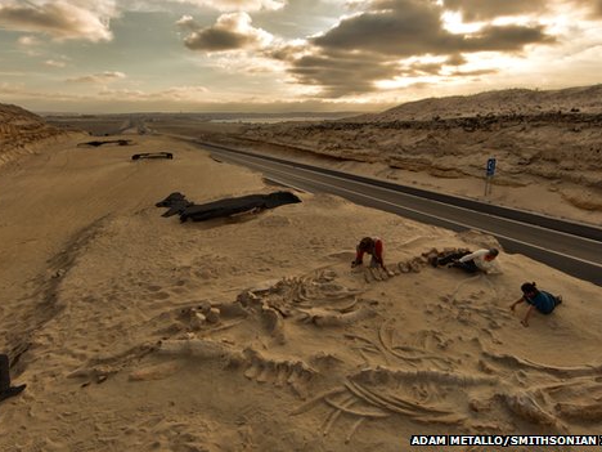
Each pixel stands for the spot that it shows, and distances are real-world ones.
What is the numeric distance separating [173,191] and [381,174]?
17914mm

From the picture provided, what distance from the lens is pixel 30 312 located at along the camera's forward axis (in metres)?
9.43

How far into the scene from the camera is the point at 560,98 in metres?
48.8

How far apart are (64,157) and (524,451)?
47.3m

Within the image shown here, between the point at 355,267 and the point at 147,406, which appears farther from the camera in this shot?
the point at 355,267

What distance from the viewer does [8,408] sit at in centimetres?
550

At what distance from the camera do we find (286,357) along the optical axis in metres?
6.53

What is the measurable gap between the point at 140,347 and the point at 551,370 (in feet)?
22.9

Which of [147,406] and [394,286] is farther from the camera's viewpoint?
[394,286]

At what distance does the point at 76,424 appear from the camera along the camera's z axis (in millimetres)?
5239

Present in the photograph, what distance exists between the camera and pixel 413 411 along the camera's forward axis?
17.8ft

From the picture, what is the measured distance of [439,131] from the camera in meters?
36.9

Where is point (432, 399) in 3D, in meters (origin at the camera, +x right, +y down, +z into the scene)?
(1.89, 2.51, 5.67)

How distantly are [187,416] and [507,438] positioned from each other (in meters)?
4.21

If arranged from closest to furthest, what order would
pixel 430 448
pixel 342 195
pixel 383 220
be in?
pixel 430 448, pixel 383 220, pixel 342 195

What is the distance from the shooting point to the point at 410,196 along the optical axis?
24227mm

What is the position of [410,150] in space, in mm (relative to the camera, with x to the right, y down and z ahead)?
(10405, -7227, 37259)

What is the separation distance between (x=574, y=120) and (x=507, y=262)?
22.5 meters

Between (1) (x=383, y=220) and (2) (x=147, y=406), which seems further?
(1) (x=383, y=220)

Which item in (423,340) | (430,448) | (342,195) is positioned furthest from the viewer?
(342,195)

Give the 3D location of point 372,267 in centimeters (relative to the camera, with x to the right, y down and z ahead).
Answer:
(182, 105, 1000)

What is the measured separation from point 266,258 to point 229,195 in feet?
32.4

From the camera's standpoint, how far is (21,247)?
47.8ft
